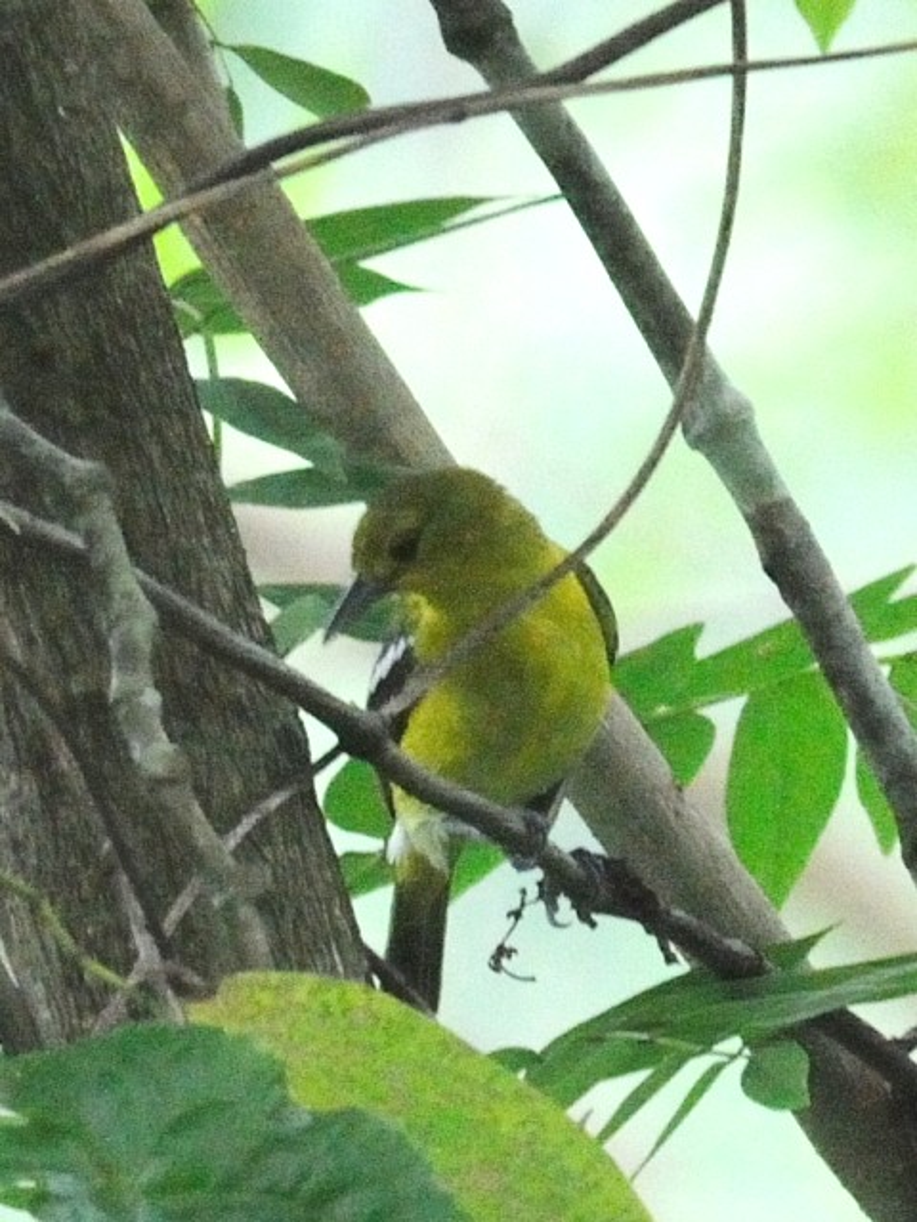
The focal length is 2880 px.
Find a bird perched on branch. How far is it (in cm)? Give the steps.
Position in the image: (488, 690)
Opposite edges: (434, 1007), (484, 476)
Span in the image = √((484 − 434)² + (1007 − 476)²) = 533 px
Physical span ≈ 13.2 cm
Distance = focal length × physical span ÷ span in the image = 2880 × 13.2 ÷ 533 = 71.3 cm
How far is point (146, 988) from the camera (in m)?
0.380
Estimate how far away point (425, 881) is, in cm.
71.1
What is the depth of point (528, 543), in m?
0.754
